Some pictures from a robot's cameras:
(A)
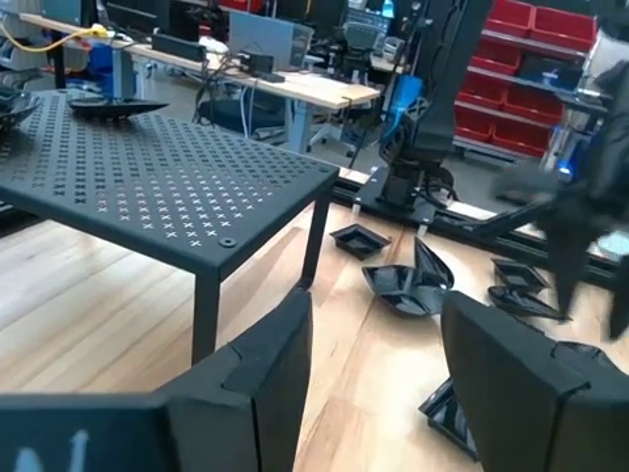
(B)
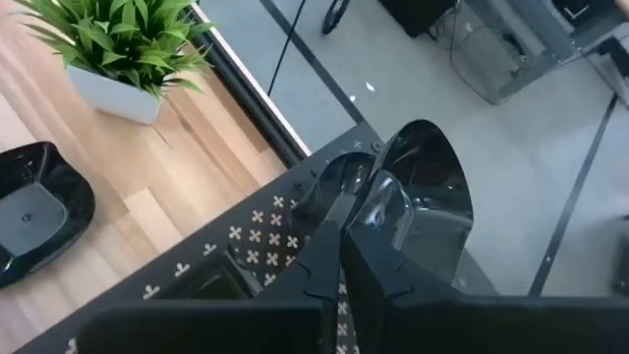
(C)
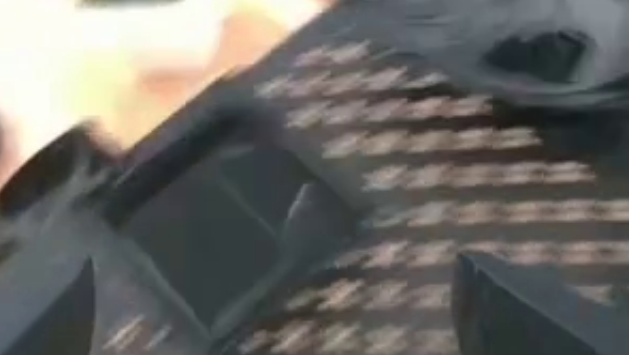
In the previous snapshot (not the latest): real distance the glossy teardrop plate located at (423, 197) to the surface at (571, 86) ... 392.7 centimeters
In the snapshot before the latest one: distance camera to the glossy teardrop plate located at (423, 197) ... 14.5 centimeters
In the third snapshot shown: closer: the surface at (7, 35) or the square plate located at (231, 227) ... the square plate located at (231, 227)
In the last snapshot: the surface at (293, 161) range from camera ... 19.4 centimeters
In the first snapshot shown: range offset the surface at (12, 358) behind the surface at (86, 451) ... 28.8 centimeters
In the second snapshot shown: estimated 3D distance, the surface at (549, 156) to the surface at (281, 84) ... 215.5 centimeters
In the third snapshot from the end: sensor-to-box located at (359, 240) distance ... 56.8 centimeters
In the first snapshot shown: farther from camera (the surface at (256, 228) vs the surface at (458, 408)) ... the surface at (458, 408)
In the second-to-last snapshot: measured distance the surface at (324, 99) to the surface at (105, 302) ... 153.6 centimeters
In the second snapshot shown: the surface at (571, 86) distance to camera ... 306.0 centimeters
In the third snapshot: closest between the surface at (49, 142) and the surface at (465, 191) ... the surface at (465, 191)
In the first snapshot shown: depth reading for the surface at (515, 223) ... 61.5 centimeters
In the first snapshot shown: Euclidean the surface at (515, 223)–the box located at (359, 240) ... 24.6 centimeters
